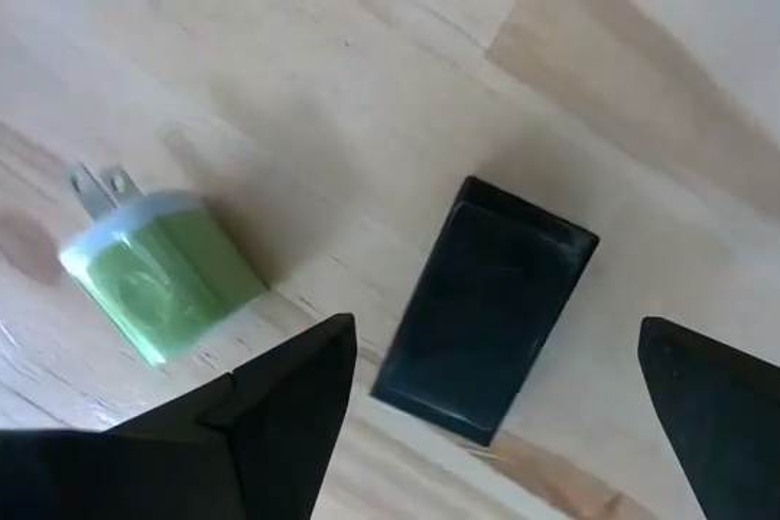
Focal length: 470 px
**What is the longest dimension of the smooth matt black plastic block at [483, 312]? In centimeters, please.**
6.0

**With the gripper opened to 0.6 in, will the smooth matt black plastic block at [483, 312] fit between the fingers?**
No

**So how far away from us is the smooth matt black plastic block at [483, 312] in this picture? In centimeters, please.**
11.3

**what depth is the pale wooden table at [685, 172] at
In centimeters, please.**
11.7

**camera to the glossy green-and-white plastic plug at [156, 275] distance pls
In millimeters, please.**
106

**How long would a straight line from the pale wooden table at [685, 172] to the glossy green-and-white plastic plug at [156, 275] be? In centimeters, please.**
12.9

